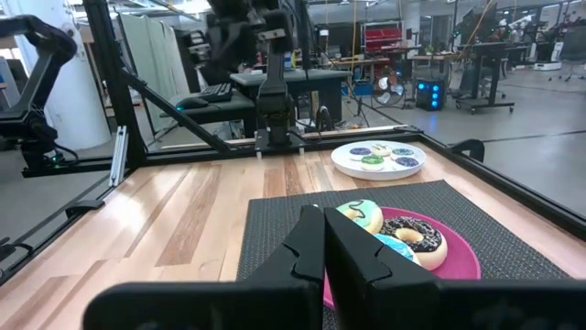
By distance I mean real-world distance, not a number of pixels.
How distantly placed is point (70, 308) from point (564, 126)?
4.032 metres

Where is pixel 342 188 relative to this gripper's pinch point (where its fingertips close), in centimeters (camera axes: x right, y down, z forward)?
(7.8, 2.0, 43.8)

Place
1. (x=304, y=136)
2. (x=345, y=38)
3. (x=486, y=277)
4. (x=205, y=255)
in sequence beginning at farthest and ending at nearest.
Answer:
(x=345, y=38) > (x=304, y=136) > (x=205, y=255) > (x=486, y=277)

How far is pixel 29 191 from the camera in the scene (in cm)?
66.5

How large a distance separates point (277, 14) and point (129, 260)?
402 mm

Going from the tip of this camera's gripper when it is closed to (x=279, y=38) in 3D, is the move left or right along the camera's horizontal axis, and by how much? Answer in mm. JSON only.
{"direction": "left", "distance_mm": 33}

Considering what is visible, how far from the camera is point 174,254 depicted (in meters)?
0.398

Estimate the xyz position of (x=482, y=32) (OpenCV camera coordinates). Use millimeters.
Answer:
(2270, -1631, 3583)

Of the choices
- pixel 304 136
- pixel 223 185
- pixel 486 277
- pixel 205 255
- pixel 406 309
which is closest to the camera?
pixel 406 309

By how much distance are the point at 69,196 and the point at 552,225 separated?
84.4cm

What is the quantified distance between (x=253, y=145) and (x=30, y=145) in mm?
516

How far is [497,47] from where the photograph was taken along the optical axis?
3588 millimetres

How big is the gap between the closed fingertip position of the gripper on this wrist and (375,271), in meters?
0.047

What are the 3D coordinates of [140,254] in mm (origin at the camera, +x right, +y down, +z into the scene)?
(-210, 118, 404)

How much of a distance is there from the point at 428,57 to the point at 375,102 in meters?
0.824

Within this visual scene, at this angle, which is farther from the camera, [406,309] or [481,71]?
[481,71]

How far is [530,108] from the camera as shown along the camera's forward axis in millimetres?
3656

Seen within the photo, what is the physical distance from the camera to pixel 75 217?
0.519m

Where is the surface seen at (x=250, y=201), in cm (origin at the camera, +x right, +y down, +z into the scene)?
(-7.8, 6.0, 52.9)

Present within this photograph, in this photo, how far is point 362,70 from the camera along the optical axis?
143.94 inches

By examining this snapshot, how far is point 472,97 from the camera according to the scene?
3.816 meters

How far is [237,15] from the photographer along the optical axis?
1.518 ft

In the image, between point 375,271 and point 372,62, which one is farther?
point 372,62

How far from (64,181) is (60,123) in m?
2.676

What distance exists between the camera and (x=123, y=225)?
0.479 m

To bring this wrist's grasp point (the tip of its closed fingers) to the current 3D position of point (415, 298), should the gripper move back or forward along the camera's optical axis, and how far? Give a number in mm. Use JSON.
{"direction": "back", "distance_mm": 67}

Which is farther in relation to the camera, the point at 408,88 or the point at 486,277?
the point at 408,88
